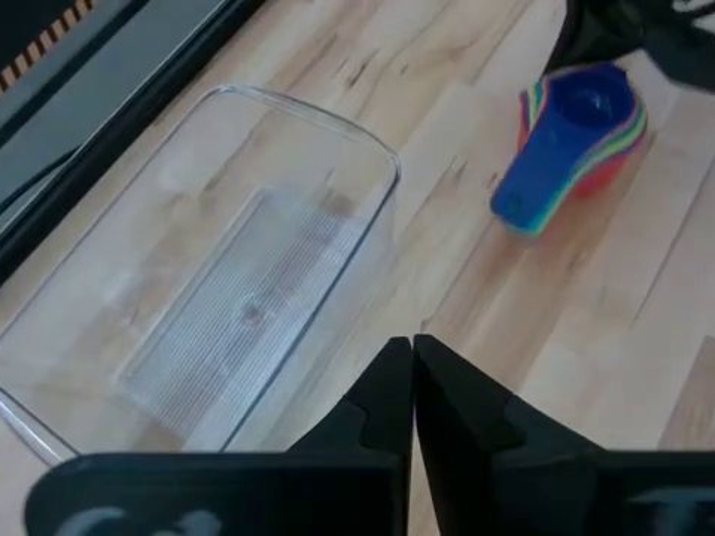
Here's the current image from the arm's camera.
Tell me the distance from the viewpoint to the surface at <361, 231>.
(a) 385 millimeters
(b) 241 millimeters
a
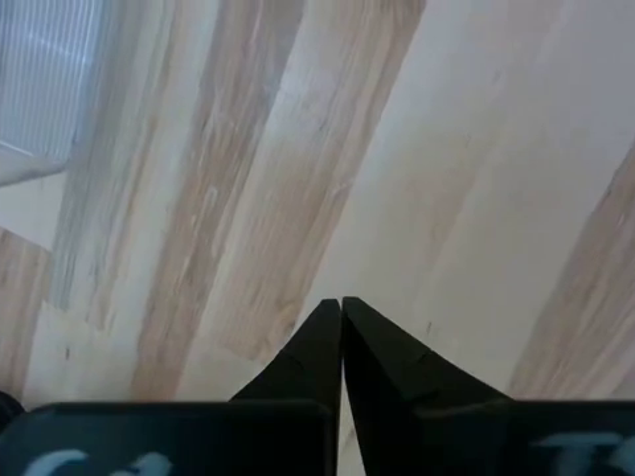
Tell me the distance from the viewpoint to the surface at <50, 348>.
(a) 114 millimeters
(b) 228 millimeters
b
